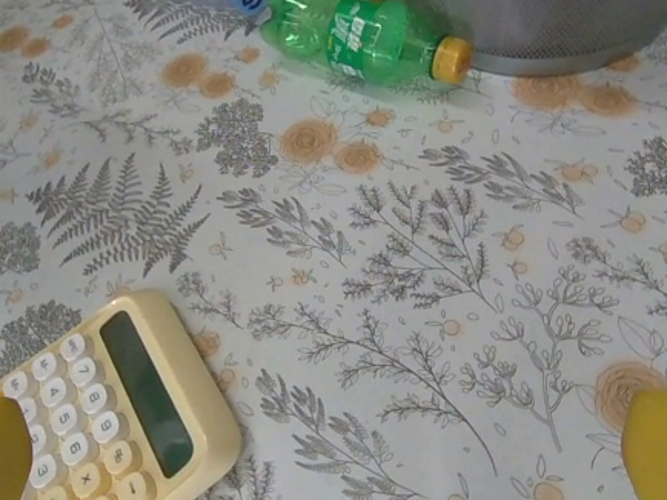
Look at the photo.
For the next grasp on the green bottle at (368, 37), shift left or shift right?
Right
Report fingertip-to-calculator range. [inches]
Approximately 10.4 inches
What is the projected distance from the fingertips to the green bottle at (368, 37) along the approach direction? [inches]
Approximately 13.8 inches
